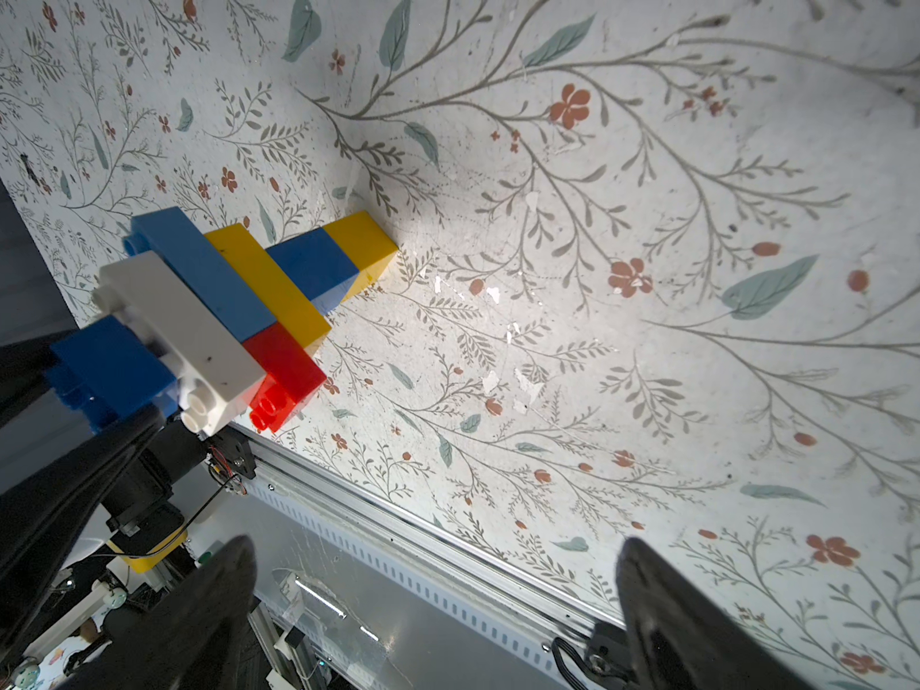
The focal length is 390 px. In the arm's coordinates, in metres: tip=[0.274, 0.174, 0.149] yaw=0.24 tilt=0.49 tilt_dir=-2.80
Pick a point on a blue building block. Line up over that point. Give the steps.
Blue building block: at (238, 287)
Where the gripper would land: (569, 316)
Offset right in the picture ≈ -0.113 m
Offset up in the picture ≈ 0.031 m
Picture right, in the arm's axes = (cos(yaw), sin(yaw)) = (cos(0.24), sin(0.24)) = (0.971, 0.238)
Picture up, in the arm's axes = (-sin(yaw), cos(yaw)) = (-0.238, 0.971)
Move = offset right × picture right + offset up × picture up = -0.113 × (0.971, 0.238) + 0.031 × (-0.238, 0.971) = (-0.117, 0.003) m
New position = tip + move = (0.274, 0.174) + (-0.117, 0.003) = (0.157, 0.177) m
Length of the move = √((-0.117)² + 0.003²) = 0.117 m
Lined up before moving (within 0.02 m)? 0.117 ≥ 0.02, so no
